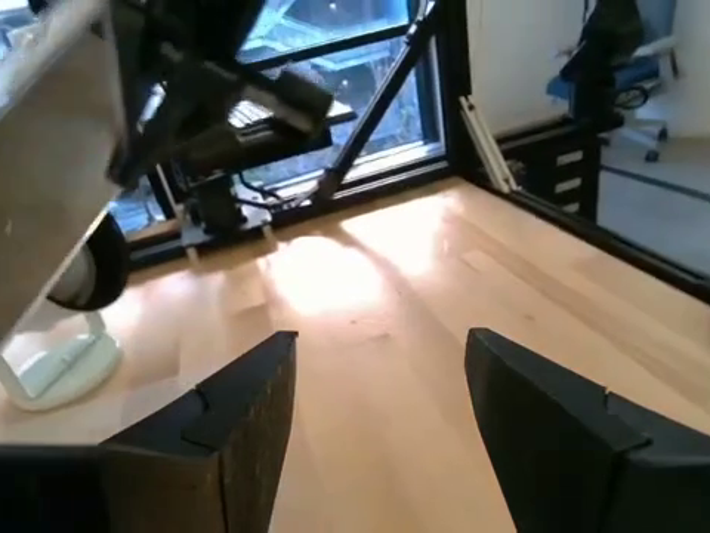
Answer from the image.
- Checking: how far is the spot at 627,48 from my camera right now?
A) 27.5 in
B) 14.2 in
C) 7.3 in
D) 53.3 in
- A)
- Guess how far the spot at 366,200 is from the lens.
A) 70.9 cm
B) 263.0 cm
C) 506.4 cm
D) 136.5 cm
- A)
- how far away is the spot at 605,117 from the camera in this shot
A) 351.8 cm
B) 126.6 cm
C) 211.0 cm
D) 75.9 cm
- D)
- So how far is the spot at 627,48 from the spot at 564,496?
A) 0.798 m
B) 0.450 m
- A)
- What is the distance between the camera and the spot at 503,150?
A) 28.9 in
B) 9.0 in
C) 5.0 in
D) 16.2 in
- A)
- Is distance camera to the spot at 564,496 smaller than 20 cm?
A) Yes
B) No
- A)
